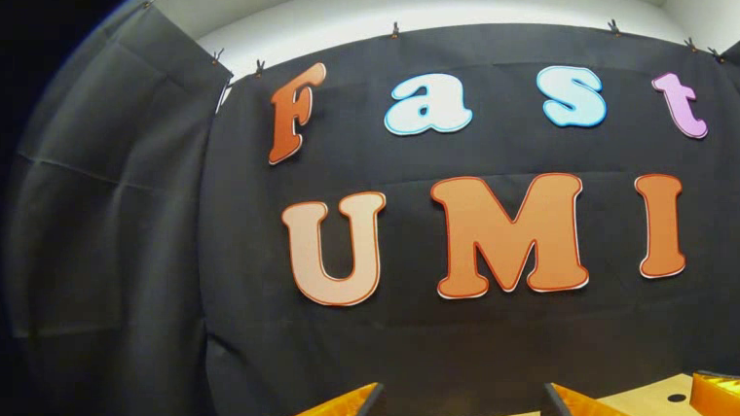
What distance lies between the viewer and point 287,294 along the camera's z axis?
2.632ft

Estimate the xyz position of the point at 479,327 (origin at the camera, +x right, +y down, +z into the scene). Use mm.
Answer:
(249, 319, 648)

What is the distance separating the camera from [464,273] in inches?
26.60

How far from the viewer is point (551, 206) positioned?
657 millimetres

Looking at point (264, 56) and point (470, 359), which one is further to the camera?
point (264, 56)

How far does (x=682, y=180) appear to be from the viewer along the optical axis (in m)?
0.558

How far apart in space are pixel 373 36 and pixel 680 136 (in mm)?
1094

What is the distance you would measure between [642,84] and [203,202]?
4.868 feet

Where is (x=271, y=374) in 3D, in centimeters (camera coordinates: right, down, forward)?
(-32.5, 51.2, 75.5)

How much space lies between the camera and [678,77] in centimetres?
58.8

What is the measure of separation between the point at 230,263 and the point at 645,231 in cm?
117.8

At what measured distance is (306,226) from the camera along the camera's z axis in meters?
0.814

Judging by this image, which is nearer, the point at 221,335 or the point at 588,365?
the point at 588,365

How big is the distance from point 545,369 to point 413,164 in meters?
0.688

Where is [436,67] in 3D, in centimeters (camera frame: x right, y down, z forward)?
(16.3, -48.7, 84.2)

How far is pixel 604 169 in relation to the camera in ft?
2.097

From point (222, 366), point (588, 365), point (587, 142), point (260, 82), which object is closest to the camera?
point (588, 365)

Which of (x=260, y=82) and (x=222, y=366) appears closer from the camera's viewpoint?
(x=222, y=366)

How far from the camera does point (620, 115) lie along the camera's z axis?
0.649m

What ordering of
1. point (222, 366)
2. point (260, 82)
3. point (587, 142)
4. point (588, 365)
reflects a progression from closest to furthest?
point (588, 365), point (587, 142), point (222, 366), point (260, 82)

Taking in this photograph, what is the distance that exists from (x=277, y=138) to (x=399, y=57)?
46.0cm

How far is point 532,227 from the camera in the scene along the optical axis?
0.659m

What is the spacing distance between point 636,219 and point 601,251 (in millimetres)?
155
